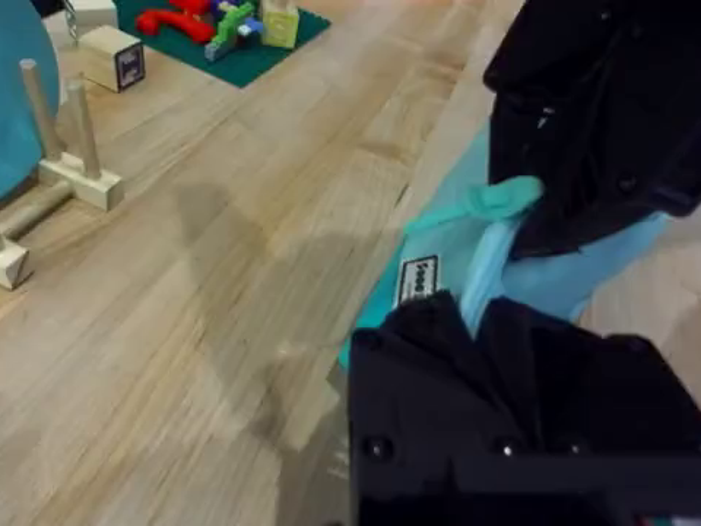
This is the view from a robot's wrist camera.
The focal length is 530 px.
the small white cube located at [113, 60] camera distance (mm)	354
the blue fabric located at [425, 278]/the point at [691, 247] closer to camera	blue fabric located at [425, 278]
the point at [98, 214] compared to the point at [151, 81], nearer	point at [98, 214]
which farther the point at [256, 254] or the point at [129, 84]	point at [129, 84]
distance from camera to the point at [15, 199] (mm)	280
